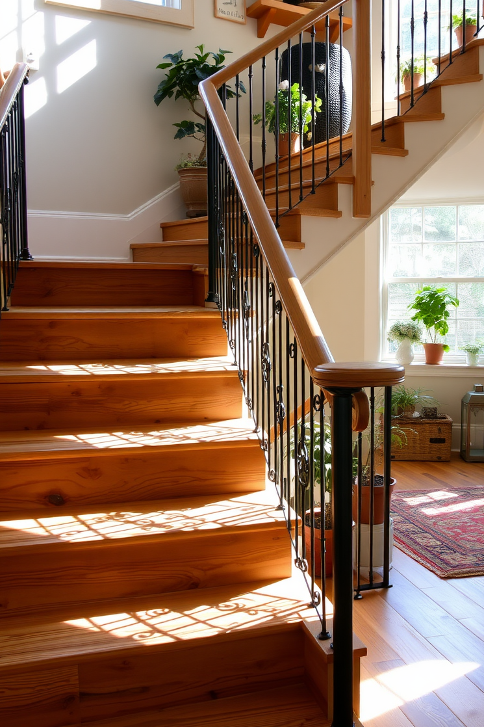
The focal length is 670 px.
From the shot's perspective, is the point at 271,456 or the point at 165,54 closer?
the point at 271,456

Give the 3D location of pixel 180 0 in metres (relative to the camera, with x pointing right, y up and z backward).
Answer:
(-0.46, 2.71, -4.90)

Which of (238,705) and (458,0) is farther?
(458,0)

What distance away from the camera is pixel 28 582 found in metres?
1.95

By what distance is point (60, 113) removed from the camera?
457cm

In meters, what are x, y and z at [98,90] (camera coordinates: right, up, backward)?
(-1.01, 1.93, -4.68)

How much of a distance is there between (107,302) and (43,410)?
0.99 meters

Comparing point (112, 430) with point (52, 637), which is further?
point (112, 430)

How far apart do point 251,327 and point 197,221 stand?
1569 mm

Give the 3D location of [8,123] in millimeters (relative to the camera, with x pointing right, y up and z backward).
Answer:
(-1141, 1174, -3262)

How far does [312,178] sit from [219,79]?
68 centimetres

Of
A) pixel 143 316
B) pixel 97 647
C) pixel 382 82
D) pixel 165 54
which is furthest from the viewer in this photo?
pixel 165 54

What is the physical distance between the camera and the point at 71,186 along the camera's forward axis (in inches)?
184

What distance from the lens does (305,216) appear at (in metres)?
3.47

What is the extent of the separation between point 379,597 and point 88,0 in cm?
423

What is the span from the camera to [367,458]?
4824mm

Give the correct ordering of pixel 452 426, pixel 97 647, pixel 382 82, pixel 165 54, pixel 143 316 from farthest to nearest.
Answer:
pixel 452 426 > pixel 165 54 > pixel 382 82 > pixel 143 316 > pixel 97 647

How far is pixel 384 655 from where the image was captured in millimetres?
2493

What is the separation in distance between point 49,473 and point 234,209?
1.54m

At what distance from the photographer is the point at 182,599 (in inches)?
79.5

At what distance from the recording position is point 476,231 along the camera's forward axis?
595cm

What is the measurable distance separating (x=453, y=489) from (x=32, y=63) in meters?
4.10

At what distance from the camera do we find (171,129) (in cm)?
494
